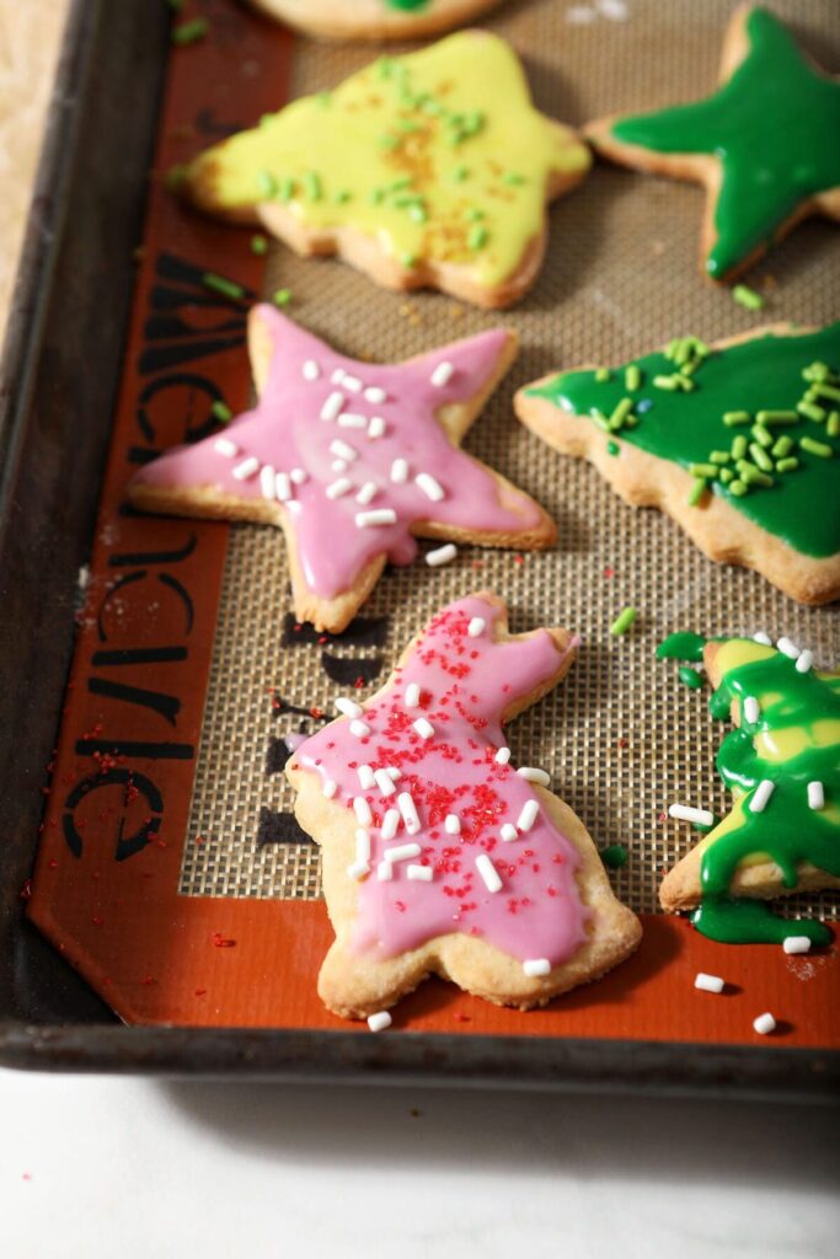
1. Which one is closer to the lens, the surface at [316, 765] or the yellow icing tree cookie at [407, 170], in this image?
surface at [316, 765]
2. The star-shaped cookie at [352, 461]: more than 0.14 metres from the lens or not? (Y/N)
Y
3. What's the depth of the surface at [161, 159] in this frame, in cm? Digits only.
39.4
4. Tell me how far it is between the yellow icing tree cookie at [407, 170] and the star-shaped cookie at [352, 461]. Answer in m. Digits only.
0.066
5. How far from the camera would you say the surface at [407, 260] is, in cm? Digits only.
37.1
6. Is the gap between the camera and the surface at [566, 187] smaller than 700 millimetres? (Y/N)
Y
